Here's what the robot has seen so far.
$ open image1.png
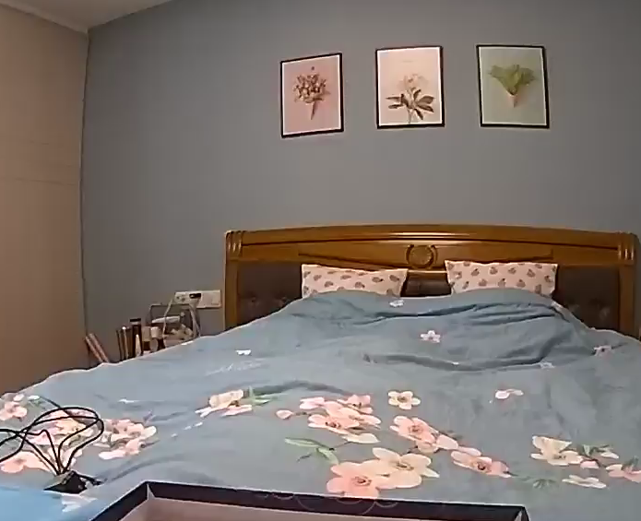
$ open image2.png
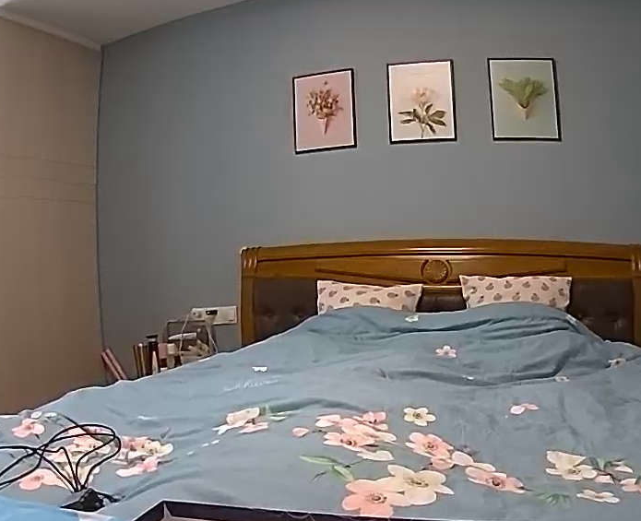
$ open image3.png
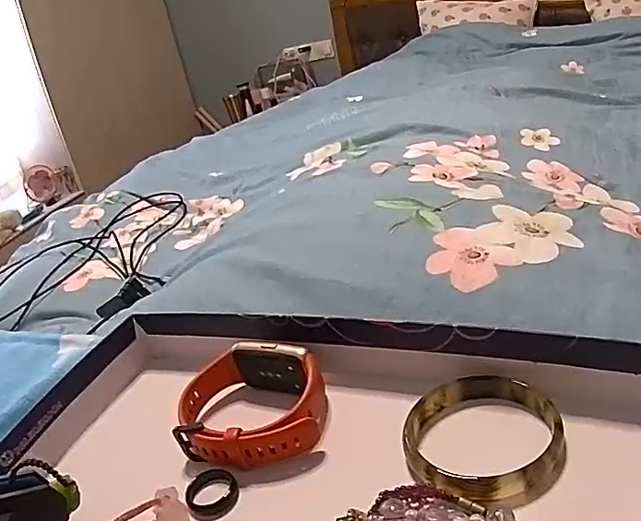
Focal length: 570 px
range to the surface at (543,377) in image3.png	0.7 feet
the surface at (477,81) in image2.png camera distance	7.9 feet
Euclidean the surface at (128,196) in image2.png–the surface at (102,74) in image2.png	2.7 feet
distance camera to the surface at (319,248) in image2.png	8.4 feet
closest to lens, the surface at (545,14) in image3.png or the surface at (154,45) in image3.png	The surface at (545,14) in image3.png
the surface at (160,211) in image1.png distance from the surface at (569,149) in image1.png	6.4 feet
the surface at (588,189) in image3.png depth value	2.1 feet
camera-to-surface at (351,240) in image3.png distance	1.7 feet
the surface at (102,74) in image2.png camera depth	10.2 feet
